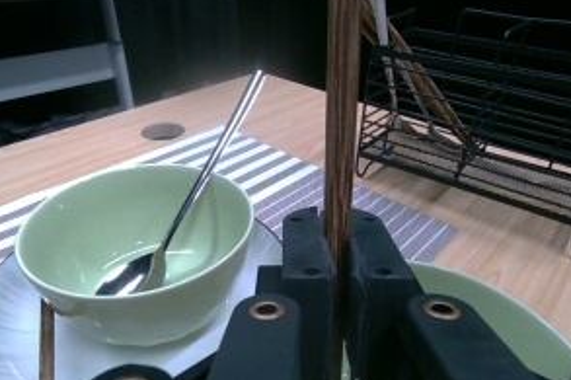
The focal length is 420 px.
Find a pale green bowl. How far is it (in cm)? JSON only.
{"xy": [102, 223], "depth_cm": 26.5}
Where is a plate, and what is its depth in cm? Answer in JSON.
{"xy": [2, 316], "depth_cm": 23.7}
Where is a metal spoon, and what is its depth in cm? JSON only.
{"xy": [139, 275], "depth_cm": 24.2}
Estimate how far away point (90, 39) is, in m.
1.858
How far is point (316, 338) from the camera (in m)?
0.078
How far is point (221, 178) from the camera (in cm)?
26.6
